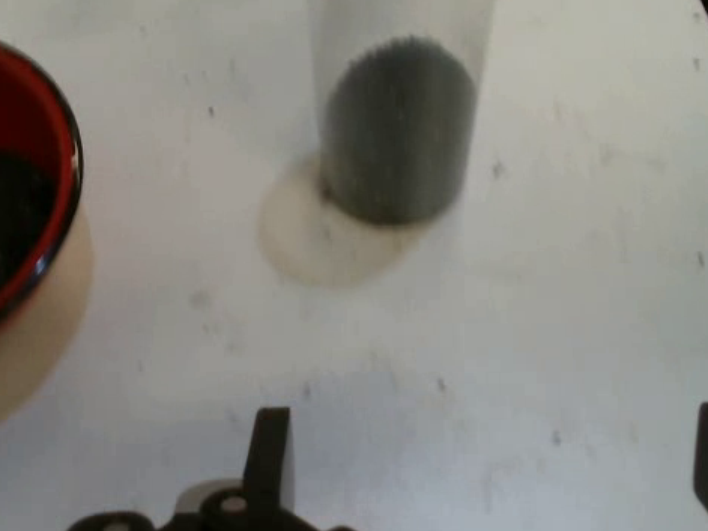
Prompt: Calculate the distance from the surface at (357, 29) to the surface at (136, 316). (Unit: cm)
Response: 16.0

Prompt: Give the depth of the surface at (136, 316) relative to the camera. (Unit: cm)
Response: 37.8

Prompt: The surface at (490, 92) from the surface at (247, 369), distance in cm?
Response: 17.3

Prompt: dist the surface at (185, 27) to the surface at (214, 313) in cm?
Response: 15.7

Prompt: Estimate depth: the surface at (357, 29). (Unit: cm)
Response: 28.9

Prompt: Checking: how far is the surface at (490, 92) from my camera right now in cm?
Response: 42.5

